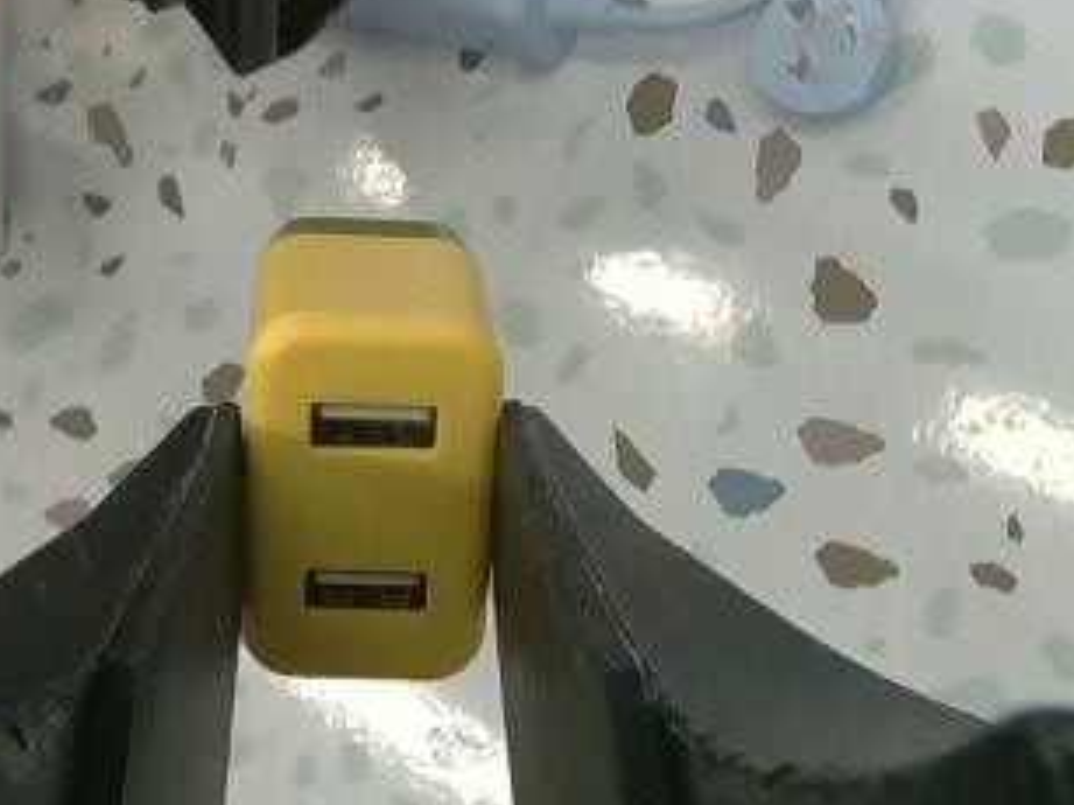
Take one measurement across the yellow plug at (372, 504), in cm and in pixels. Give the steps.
Real size: about 5.1 cm
Endpoints: (372, 222), (372, 677)
Apparent size = 677 - 222 = 455 px
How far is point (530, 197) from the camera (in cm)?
40.3
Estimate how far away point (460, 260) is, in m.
0.156
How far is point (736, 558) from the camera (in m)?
0.349
